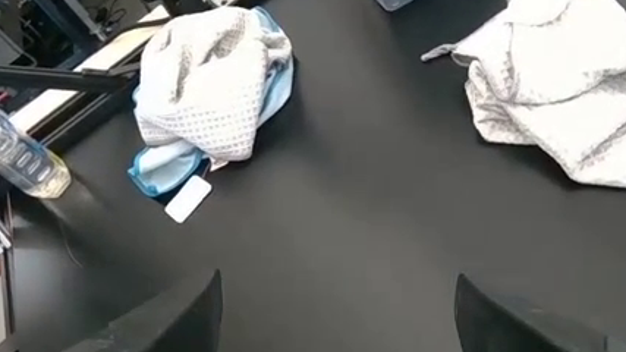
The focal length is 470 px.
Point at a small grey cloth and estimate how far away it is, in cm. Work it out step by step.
Location: (613, 91)
Endpoints: (558, 164), (623, 10)
Apparent size = √((623 - 558)² + (164 - 10)²) = 167 px
Physical size ≈ 12.5 cm
Distance from the camera = focal length × physical size / apparent size = 470 × 12.5 / 167 = 35.2 cm
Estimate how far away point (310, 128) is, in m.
0.485
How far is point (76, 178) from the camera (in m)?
0.608
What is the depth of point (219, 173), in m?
0.503
